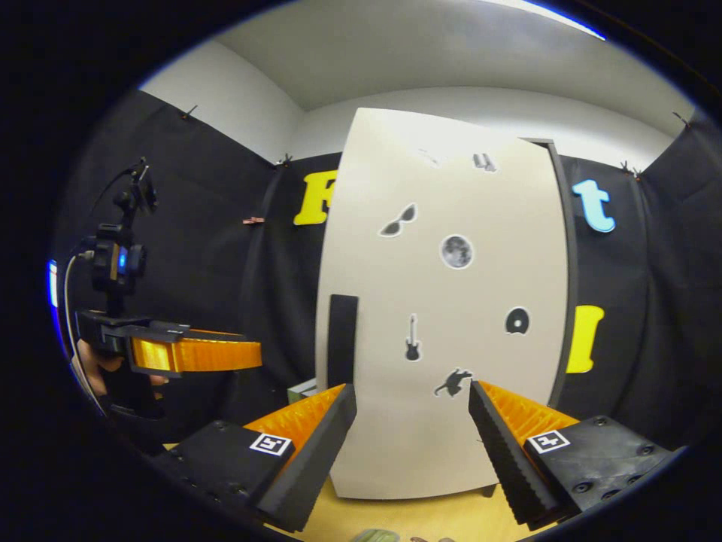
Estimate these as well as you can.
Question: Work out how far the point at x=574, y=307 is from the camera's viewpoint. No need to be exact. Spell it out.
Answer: Twenty-four centimetres.

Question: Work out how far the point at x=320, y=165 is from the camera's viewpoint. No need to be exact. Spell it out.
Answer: One hundred six centimetres.

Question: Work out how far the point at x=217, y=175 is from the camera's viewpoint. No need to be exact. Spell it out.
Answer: Ninety-one centimetres.

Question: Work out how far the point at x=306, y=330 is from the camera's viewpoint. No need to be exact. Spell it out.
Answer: Ninety-four centimetres.

